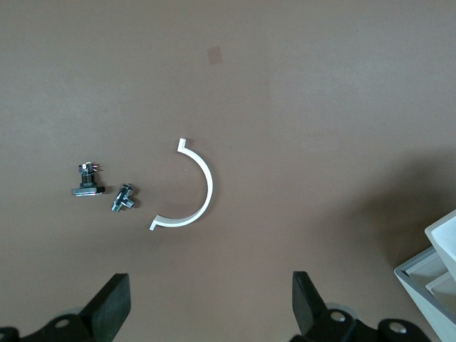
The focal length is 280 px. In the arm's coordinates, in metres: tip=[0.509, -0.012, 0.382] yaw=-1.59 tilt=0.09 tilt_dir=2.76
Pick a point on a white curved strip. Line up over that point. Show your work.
White curved strip: at (209, 187)
Where the gripper would land: (231, 171)
Offset right in the picture ~ -0.042 m
Offset up in the picture ~ -0.028 m
Picture right, in the arm's axes = (cos(yaw), sin(yaw)) = (cos(-1.59), sin(-1.59)) = (-0.019, -1.000)
Picture up, in the arm's axes = (-sin(yaw), cos(yaw)) = (1.000, -0.019)
Move = offset right * picture right + offset up * picture up = -0.042 * (-0.019, -1.000) + (-0.028) * (1.000, -0.019) = (-0.027, 0.043) m
New position = tip + move = (0.509, -0.012) + (-0.027, 0.043) = (0.482, 0.031) m
Distance to move = sqrt((-0.027)**2 + 0.043**2) = 0.051 m
Lined up before the move (within 0.02 m)? 0.051 >= 0.02, so no
